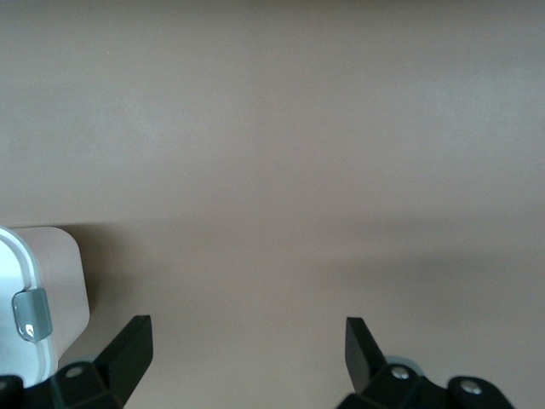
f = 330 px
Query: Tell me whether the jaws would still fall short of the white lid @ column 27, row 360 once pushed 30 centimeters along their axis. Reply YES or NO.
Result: NO.
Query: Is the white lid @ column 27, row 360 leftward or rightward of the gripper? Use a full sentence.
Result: For alignment with the white lid @ column 27, row 360, the direction of travel is left.
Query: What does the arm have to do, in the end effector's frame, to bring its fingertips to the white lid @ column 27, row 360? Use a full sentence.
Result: Measured from the fingertips in the tool frame, the white lid @ column 27, row 360 lies 30.5 centimeters left, 16.8 centimeters down and 24.3 centimeters forward.
